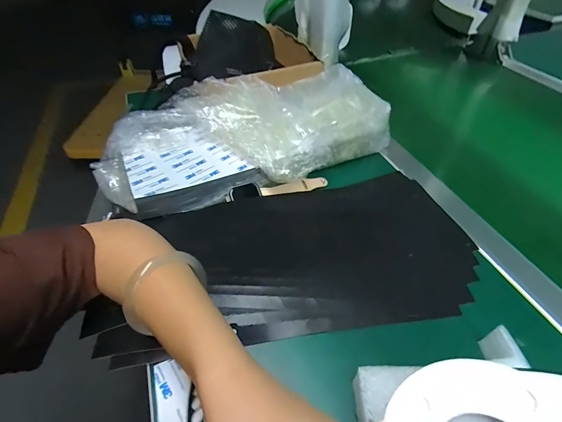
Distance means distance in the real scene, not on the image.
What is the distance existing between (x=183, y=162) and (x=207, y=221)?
0.271 ft

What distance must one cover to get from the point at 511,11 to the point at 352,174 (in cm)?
59.6

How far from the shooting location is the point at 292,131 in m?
0.430

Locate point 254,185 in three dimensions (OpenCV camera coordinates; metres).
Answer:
(-0.034, -0.032, 0.389)

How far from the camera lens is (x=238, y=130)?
397 mm

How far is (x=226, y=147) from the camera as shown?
0.407 meters

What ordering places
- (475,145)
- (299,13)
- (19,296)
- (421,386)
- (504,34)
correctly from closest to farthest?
1. (421,386)
2. (19,296)
3. (299,13)
4. (504,34)
5. (475,145)

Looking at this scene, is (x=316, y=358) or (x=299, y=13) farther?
(x=299, y=13)

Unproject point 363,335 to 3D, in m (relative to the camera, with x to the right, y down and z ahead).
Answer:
(0.073, 0.110, 0.273)

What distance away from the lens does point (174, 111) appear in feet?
1.370

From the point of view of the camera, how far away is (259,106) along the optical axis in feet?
1.354

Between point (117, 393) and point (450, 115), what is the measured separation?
1.089 metres

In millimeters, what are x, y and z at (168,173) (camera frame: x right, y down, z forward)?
(-135, -44, 373)

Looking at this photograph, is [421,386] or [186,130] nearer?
[421,386]

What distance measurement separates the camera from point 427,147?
103.1 centimetres

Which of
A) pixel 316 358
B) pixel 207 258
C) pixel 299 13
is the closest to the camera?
pixel 316 358

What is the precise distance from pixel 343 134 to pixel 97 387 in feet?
2.082

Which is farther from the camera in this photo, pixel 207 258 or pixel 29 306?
pixel 207 258

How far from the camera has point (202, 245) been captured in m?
0.362

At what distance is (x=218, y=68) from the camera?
0.491m

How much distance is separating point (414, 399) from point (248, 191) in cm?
28.7

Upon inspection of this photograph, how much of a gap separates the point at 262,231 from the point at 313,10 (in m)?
0.423

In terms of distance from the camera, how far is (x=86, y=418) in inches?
22.63
